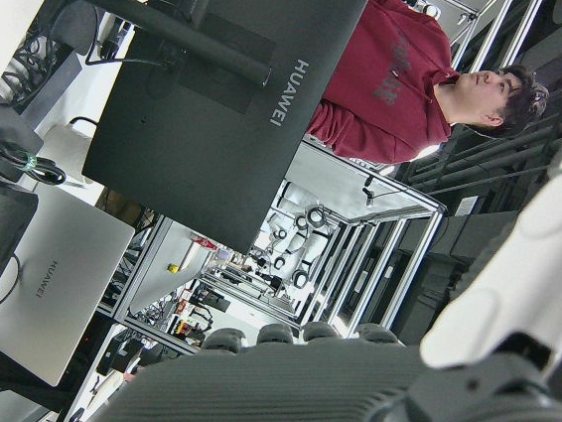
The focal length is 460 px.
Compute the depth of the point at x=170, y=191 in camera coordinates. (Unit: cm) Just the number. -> 75.6
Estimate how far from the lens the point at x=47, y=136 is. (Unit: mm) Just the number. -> 825
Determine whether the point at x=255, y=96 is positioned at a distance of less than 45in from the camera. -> Yes
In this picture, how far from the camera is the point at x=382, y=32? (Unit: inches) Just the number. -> 54.9
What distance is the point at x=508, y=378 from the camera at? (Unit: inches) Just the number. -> 3.3
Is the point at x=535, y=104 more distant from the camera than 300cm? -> No
